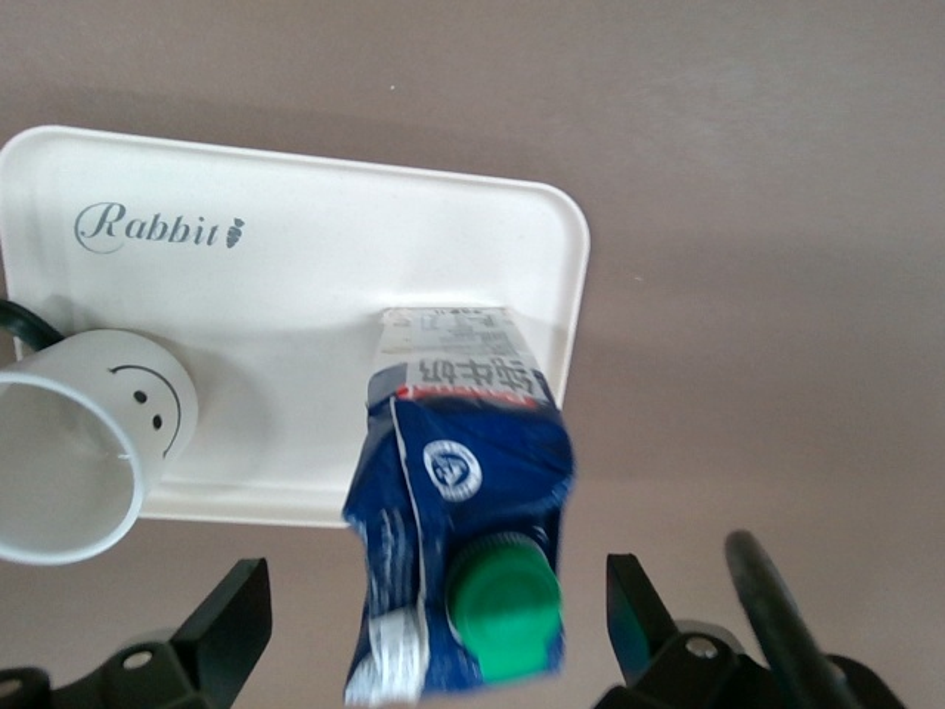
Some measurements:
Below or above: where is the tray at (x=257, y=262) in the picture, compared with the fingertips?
above
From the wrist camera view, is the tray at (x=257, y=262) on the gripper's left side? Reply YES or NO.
YES
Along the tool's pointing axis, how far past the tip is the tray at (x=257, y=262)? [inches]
6.4 inches
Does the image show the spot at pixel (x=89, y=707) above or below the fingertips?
below
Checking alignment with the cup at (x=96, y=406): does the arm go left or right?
left
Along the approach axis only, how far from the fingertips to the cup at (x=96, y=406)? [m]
0.087 meters
